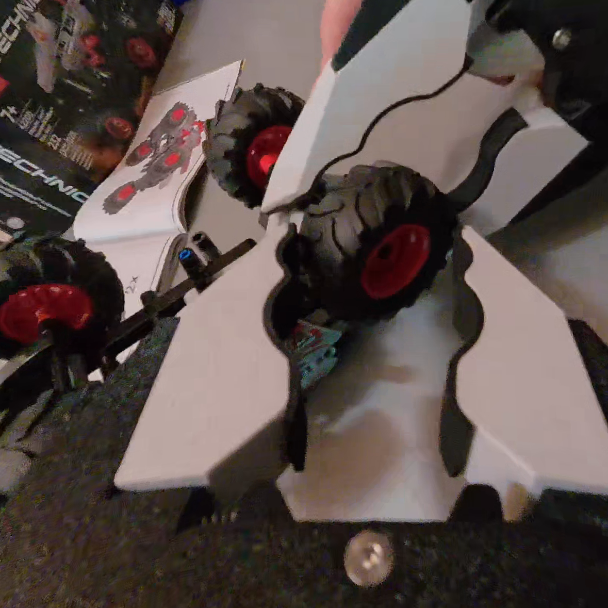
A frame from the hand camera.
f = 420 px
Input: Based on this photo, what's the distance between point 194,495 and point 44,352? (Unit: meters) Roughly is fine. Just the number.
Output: 0.13
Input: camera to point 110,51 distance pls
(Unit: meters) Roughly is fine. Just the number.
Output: 0.44
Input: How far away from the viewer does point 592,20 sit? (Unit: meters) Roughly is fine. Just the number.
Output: 0.10
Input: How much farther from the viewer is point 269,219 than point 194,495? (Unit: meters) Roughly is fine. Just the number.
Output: 0.10
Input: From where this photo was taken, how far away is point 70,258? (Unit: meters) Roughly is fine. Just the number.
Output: 0.18
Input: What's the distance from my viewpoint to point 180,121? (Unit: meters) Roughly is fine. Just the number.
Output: 0.42
